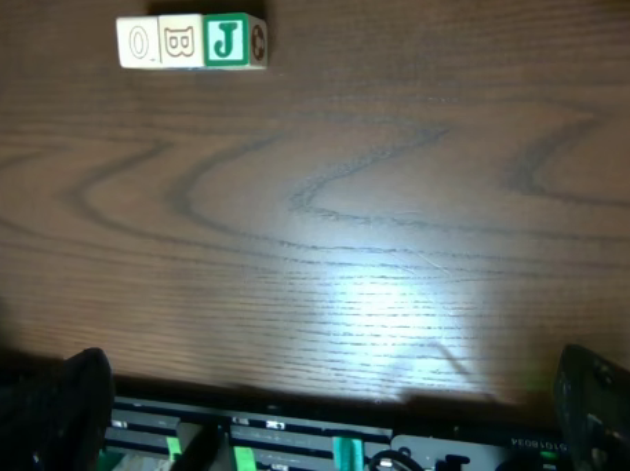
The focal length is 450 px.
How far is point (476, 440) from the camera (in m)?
0.294
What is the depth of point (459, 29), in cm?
25.6
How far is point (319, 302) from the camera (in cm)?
32.8
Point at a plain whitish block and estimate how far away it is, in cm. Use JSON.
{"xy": [137, 28], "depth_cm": 27.7}
